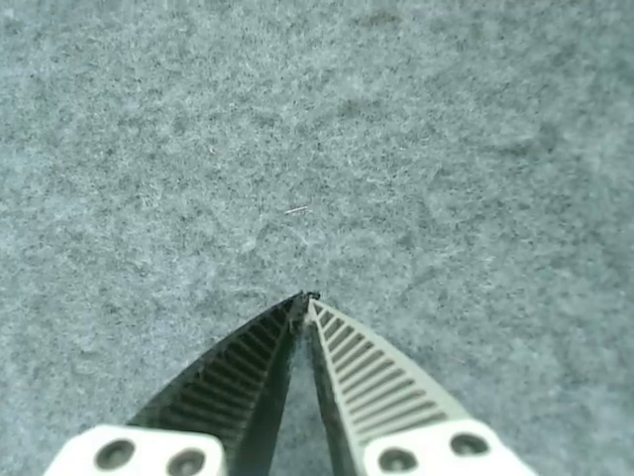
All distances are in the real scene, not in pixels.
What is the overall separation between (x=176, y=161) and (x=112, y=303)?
0.052m

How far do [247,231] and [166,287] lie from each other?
0.106ft

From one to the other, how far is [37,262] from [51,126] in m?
0.049

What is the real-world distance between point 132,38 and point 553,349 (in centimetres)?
17.0

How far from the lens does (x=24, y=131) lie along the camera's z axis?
16.3 centimetres

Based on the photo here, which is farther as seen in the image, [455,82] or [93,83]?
[93,83]

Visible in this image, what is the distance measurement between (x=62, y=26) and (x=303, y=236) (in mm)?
121

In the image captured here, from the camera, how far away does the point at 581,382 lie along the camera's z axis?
12.4 cm

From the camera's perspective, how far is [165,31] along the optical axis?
157 mm

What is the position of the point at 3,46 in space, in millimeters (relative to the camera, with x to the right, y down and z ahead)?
(-119, -73, 168)

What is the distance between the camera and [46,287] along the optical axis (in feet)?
0.505

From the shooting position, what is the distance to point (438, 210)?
135 millimetres

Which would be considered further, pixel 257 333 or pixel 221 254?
pixel 221 254

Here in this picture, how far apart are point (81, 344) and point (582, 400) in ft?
0.505

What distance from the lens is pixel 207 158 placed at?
0.489 ft

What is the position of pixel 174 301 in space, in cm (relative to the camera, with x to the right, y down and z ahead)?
(-4.6, 2.1, 14.6)

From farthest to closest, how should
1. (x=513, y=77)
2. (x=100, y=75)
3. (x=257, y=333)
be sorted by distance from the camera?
(x=100, y=75), (x=513, y=77), (x=257, y=333)

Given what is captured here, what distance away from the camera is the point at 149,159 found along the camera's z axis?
0.153m

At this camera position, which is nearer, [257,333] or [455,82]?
[257,333]

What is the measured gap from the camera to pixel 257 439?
9.1cm

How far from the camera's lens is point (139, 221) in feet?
0.496

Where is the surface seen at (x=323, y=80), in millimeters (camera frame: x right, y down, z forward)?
(2, -51, 145)

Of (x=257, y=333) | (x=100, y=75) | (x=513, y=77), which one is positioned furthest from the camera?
(x=100, y=75)
